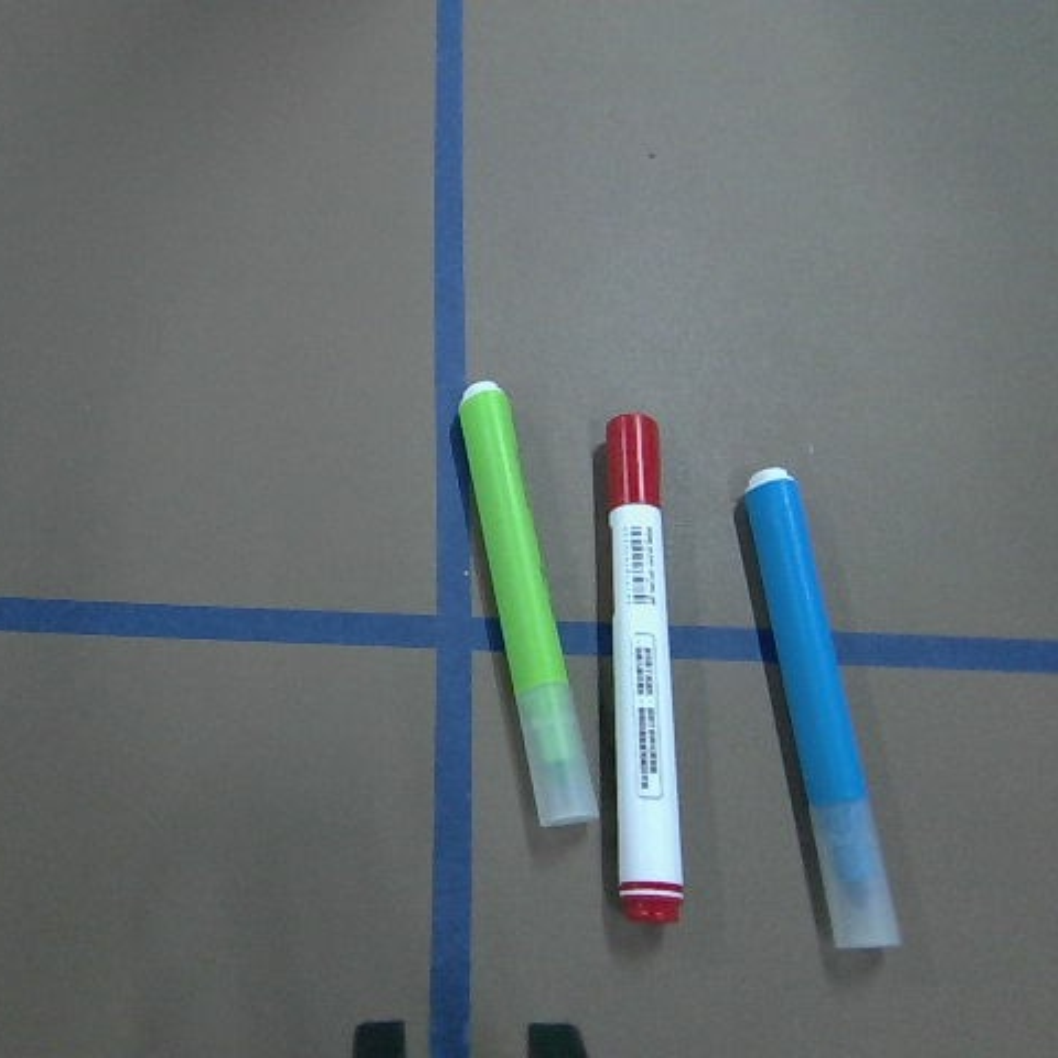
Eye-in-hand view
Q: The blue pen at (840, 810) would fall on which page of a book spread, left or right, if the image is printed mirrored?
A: left
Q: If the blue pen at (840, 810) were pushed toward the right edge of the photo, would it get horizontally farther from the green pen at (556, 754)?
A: yes
